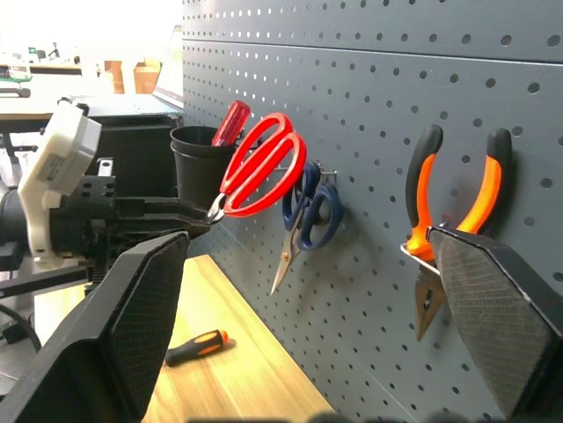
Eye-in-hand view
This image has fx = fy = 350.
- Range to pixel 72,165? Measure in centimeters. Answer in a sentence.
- That's 20 cm.
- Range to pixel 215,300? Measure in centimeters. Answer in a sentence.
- That's 57 cm.
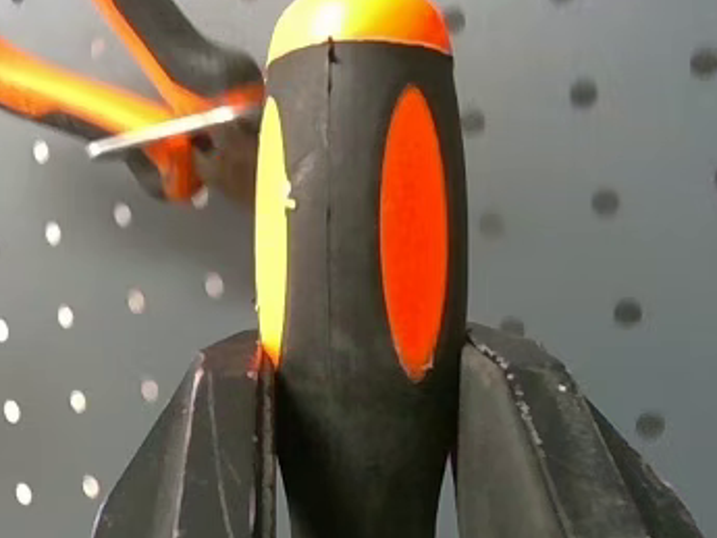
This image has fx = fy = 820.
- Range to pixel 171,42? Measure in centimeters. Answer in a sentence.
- That's 19 cm.
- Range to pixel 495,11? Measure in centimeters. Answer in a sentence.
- That's 19 cm.
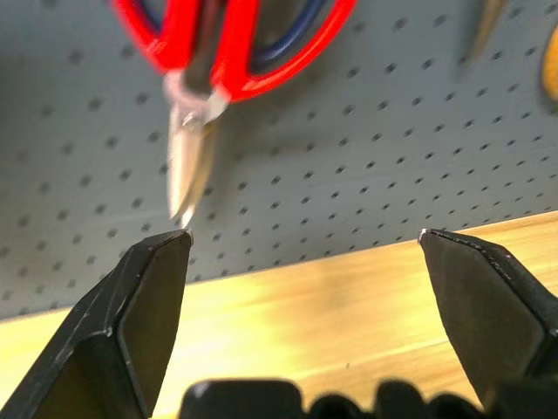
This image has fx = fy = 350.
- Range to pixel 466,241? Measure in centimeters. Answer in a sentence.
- That's 8 cm.
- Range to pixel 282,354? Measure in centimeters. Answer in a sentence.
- That's 27 cm.
